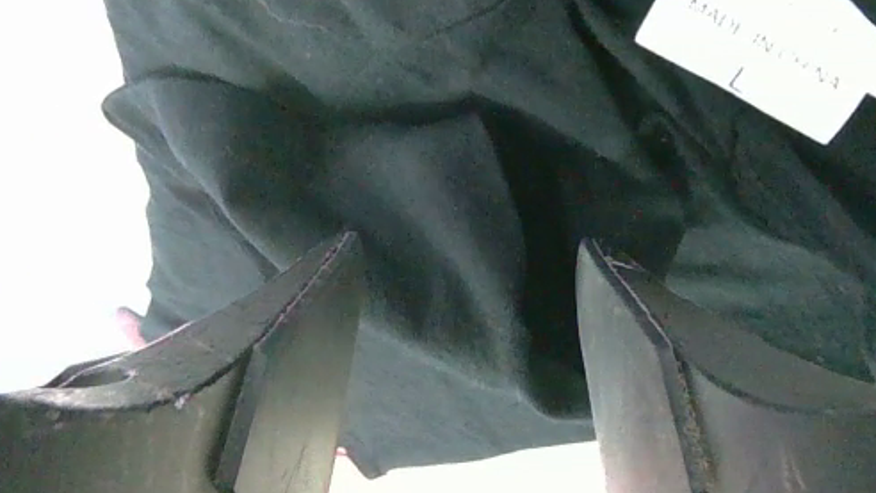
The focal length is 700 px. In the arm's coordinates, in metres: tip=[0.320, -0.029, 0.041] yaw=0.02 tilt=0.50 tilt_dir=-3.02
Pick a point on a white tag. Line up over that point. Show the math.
White tag: at (766, 16)
Spot straight below the gripper: (468, 247)
Gap right in the picture ≈ 0.037 m
Gap up in the picture ≈ 0.066 m
Picture right, in the arm's axes = (cos(yaw), sin(yaw)) = (cos(0.02), sin(0.02)) = (1.000, 0.020)
Picture up, in the arm's axes = (-sin(yaw), cos(yaw)) = (-0.020, 1.000)
Move = gap right × picture right + gap up × picture up = 0.037 × (1.000, 0.020) + 0.066 × (-0.020, 1.000) = (0.036, 0.067) m
Target = tip + move = (0.320, -0.029) + (0.036, 0.067) = (0.356, 0.038) m
Length of the move = √(0.036² + 0.067²) = 0.076 m
Lined up before moving (within 0.02 m)? 0.076 ≥ 0.02, so no
